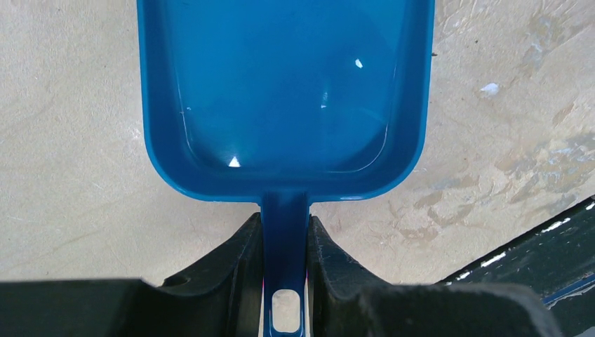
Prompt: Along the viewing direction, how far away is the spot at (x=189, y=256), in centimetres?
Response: 20.0cm

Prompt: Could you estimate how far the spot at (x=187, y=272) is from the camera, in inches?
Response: 3.1in

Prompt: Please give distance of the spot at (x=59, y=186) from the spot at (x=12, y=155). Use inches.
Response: 1.1in

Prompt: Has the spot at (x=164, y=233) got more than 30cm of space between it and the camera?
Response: no

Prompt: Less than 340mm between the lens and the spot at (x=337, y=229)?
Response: yes

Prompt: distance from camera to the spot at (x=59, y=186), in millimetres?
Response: 176mm

